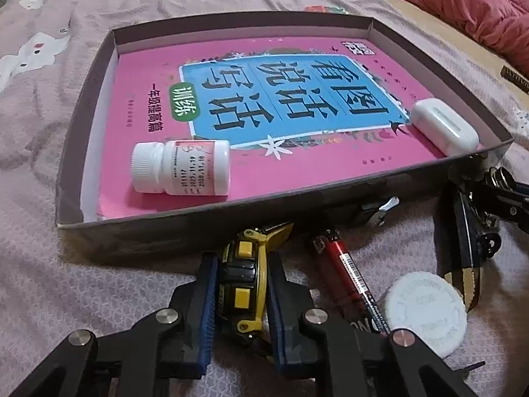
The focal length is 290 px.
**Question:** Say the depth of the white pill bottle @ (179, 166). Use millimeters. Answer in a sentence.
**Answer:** Looking through the camera, the white pill bottle @ (179, 166) is about 127 millimeters away.

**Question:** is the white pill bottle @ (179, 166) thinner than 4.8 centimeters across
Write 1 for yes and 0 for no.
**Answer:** 1

